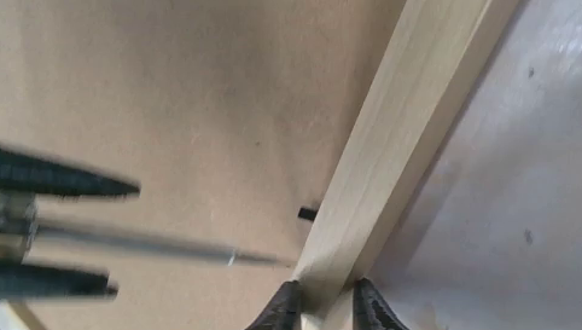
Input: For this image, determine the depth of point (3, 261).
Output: Estimated at 9.2 cm.
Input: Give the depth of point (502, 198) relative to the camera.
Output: 11.3 cm.
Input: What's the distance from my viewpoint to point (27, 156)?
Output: Depth: 9.7 cm.
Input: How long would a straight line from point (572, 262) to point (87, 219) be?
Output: My estimate is 20.5 cm.
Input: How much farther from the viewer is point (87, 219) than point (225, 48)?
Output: Point (87, 219) is farther by 9.4 cm.
